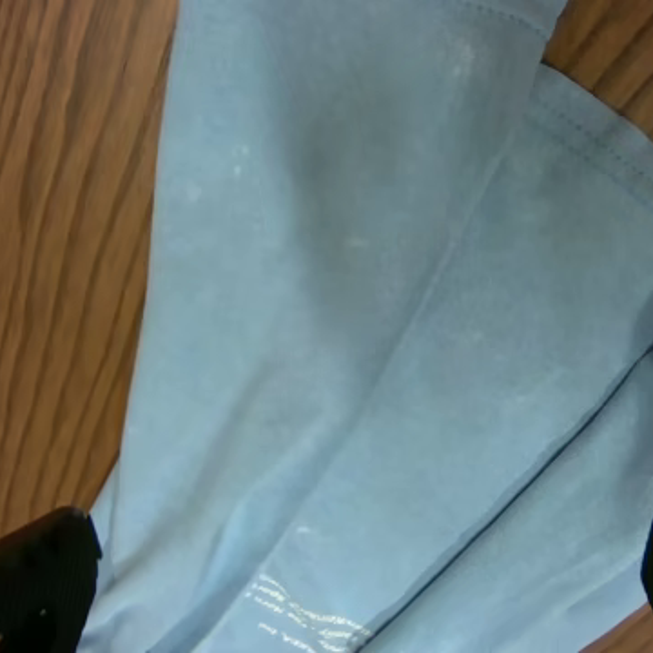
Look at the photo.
So is the fabric at [450, 383] left of the fingers, or right of them?
Right
How far ahead along the tool axis is the fabric at [450, 383] from the TCP?
11.2 centimeters
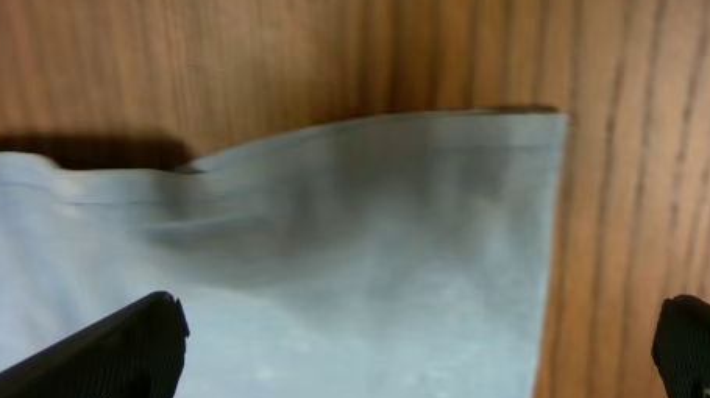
So is the fabric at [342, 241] left of the fingers, or right of them?
Left
How far ahead along the tool axis is the fabric from the TCP?
4.8 centimeters
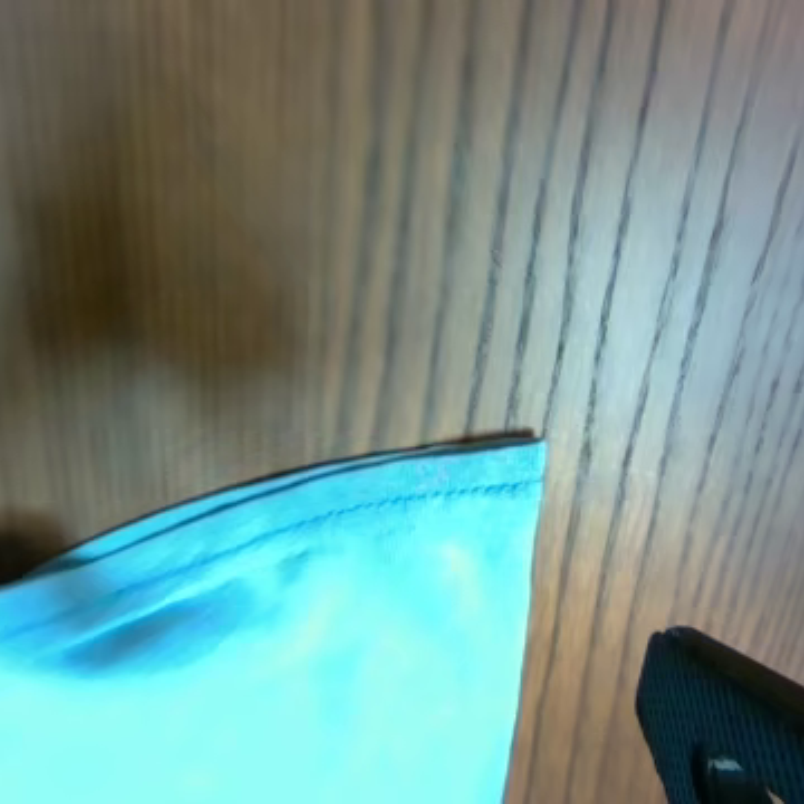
So is the fabric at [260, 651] left of the fingers, or right of them?
Left
How far ahead along the tool axis is the fabric from the TCP?
6.1 centimeters
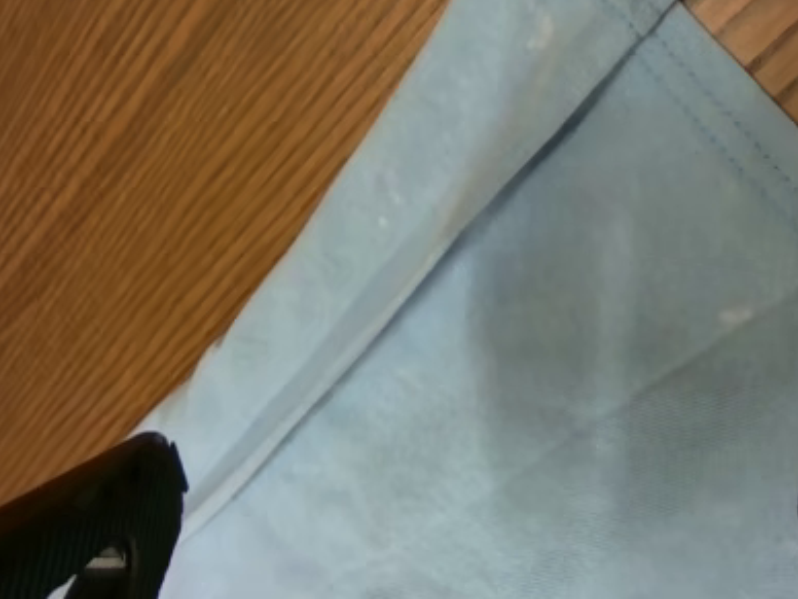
So is the fabric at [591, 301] left of the fingers, or right of them?
Right
How far ahead along the tool axis is the fabric from the TCP?
7.4 centimeters
